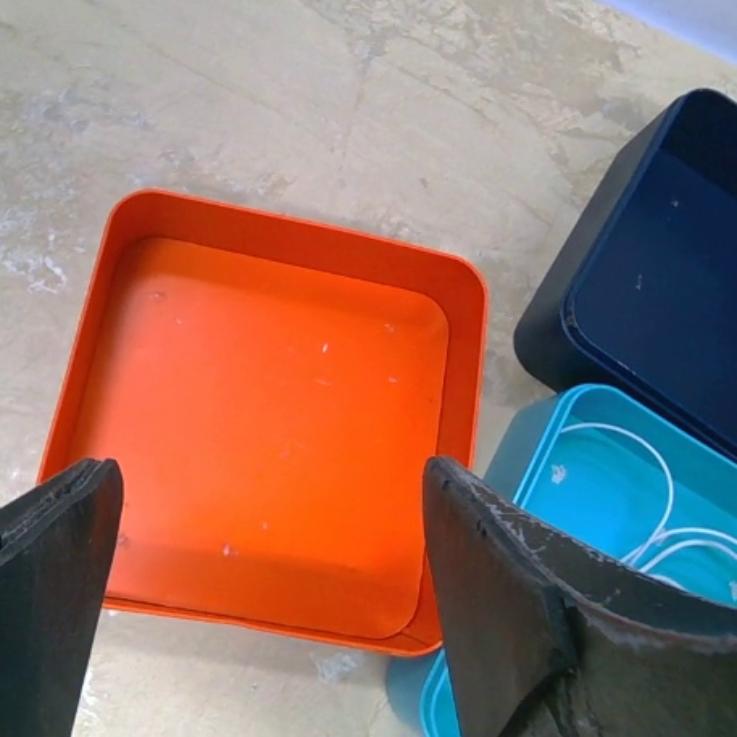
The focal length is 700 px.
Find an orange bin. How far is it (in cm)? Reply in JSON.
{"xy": [273, 383], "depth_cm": 36.4}
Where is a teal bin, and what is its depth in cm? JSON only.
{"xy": [578, 471], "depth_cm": 37.7}
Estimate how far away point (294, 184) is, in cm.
39.6
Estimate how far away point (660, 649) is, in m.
0.052
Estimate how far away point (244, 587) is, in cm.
33.5
